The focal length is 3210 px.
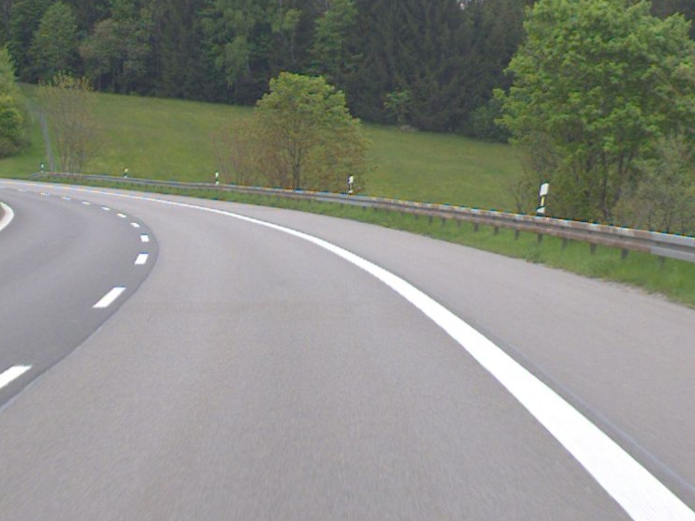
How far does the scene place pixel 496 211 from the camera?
73.2 m

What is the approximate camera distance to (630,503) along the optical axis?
15130 millimetres

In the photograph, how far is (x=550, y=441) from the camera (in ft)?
61.3

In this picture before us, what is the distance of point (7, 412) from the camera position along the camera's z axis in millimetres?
20615

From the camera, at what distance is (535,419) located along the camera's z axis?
2028 cm
